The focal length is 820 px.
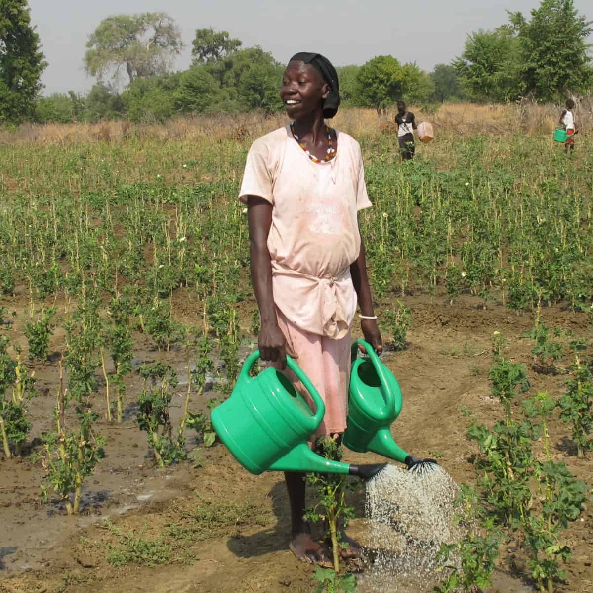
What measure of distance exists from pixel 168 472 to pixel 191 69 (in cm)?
3790

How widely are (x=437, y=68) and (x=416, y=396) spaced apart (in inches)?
3089

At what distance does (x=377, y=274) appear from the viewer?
6.74m

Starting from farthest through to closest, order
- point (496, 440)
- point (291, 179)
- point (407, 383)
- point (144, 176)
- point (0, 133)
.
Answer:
point (0, 133) → point (144, 176) → point (407, 383) → point (496, 440) → point (291, 179)

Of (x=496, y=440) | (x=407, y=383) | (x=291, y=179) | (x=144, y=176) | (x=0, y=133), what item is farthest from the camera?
(x=0, y=133)

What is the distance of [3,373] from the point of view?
4484 mm

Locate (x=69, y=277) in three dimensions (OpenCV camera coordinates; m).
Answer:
(-1.88, -0.16, 6.84)

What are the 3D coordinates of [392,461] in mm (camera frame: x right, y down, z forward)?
(472, 810, 4047)

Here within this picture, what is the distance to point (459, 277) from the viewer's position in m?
7.11

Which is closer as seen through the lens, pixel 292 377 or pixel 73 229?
pixel 292 377

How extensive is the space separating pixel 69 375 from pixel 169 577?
2.52m

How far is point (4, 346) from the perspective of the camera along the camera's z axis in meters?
4.82

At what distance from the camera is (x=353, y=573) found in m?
2.95

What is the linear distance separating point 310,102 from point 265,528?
1757 millimetres

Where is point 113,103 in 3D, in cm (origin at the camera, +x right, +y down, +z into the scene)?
(-1026, -1080, 4622)

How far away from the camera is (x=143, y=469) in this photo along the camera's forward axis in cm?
420

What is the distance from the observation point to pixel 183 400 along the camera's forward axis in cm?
512

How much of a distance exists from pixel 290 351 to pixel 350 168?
2.19 feet

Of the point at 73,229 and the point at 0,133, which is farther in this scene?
the point at 0,133

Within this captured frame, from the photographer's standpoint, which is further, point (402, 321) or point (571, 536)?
point (402, 321)

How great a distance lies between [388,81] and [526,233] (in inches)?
1039

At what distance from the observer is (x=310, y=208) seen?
273 centimetres

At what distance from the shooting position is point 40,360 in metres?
5.95
